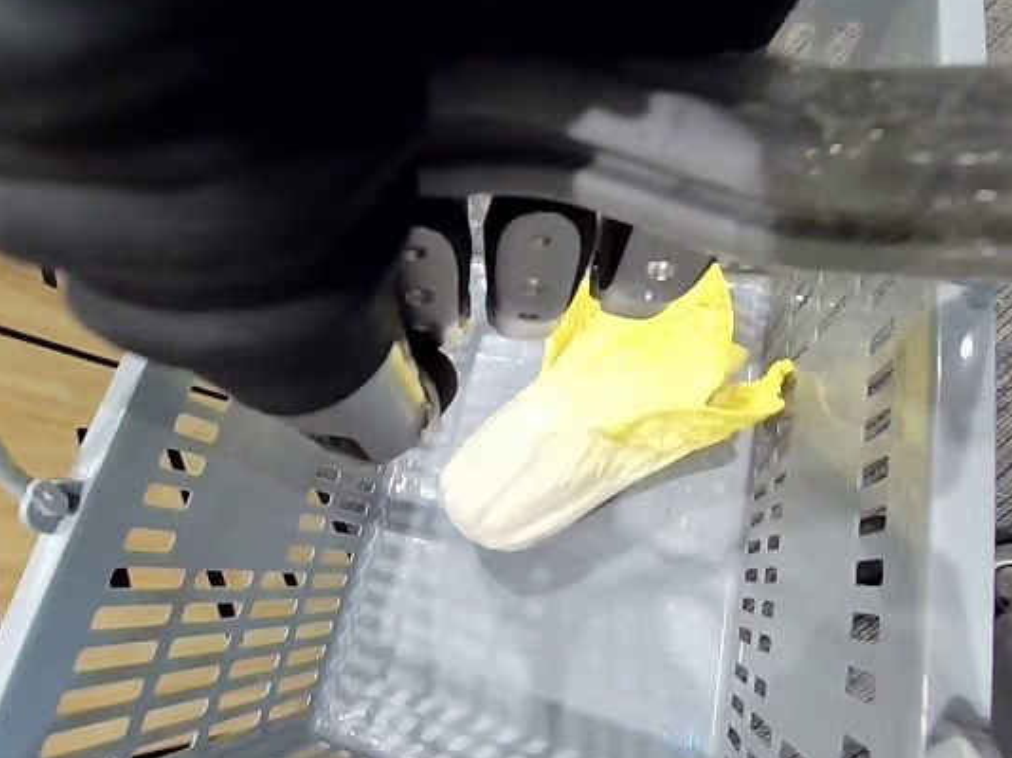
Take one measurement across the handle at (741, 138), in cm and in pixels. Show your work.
Actual size ≈ 2.0 cm
Endpoints: (736, 257), (745, 60)
Apparent size = √((745 − 736)² + (257 − 60)²) = 197 px
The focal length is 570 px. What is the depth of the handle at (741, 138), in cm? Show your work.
Depth = focal length × actual size / apparent size = 570 × 2.0 / 197 = 5.8 cm
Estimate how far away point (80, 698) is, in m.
0.20
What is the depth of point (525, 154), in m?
0.06
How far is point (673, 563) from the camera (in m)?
0.30
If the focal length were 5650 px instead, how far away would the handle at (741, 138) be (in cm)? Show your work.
Depth = focal length × actual size / apparent size = 5650 × 2.0 / 197 = 57.4 cm
